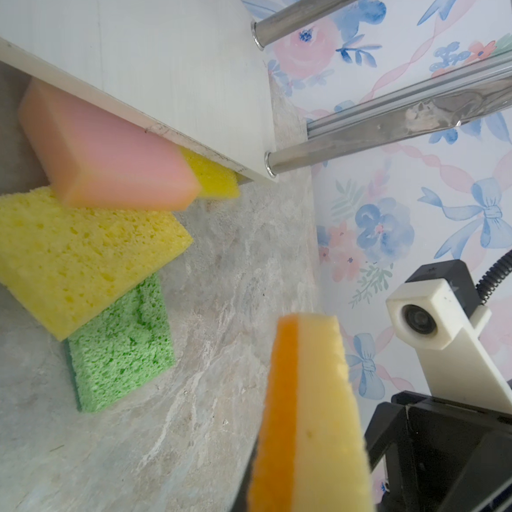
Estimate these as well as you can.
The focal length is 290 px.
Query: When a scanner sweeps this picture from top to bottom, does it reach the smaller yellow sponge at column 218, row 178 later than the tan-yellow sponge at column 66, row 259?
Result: no
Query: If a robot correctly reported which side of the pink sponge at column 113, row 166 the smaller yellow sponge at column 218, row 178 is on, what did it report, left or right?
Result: right
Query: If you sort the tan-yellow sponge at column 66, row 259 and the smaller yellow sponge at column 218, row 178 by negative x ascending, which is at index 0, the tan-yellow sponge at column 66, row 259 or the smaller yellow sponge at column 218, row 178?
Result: the smaller yellow sponge
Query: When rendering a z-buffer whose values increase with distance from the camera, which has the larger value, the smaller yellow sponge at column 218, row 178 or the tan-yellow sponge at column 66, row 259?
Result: the smaller yellow sponge
